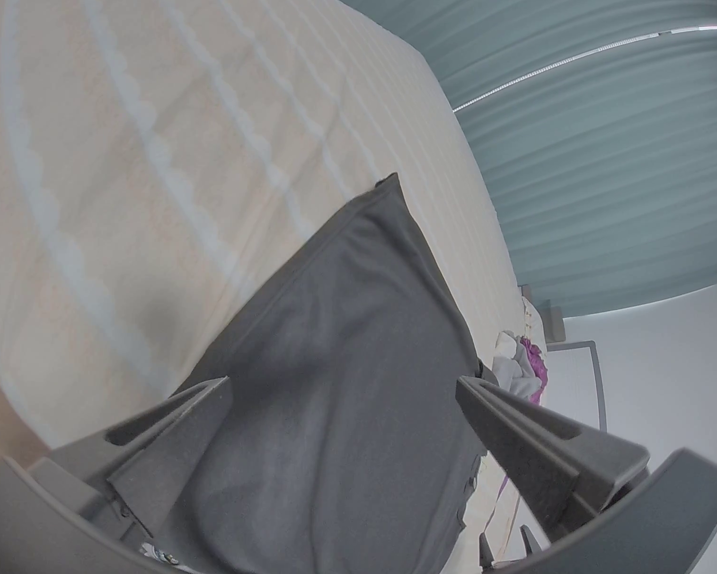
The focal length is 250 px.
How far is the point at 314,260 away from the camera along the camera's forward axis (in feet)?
0.653

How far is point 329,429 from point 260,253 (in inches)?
5.80

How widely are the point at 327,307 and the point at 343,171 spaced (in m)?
0.149

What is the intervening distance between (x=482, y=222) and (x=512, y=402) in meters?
0.866

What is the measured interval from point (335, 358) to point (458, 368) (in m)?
0.287

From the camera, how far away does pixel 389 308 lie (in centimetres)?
26.6

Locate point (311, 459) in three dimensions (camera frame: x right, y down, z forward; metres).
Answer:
(-0.034, 0.133, 0.166)

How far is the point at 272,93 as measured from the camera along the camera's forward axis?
0.605ft

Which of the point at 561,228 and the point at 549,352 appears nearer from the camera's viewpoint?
the point at 561,228

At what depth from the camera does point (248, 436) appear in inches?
5.31

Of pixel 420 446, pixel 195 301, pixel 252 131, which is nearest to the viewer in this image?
pixel 195 301

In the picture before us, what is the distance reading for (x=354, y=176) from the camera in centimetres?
26.2

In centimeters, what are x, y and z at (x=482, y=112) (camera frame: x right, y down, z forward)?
(73.1, -97.9, 112.8)

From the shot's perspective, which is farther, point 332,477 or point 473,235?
point 473,235

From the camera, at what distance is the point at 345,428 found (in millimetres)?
196

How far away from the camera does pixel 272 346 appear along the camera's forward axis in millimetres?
158

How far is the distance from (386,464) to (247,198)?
0.283m

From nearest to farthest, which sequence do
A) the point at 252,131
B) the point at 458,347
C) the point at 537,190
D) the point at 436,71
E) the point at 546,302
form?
the point at 252,131 < the point at 458,347 < the point at 436,71 < the point at 537,190 < the point at 546,302

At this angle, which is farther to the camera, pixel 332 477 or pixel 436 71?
pixel 436 71

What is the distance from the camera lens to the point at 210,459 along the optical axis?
4.44 inches

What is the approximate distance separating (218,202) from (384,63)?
57.1 cm

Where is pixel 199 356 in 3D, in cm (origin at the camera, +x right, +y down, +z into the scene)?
(-9.2, 4.2, 12.6)

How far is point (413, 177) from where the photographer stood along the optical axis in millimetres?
389
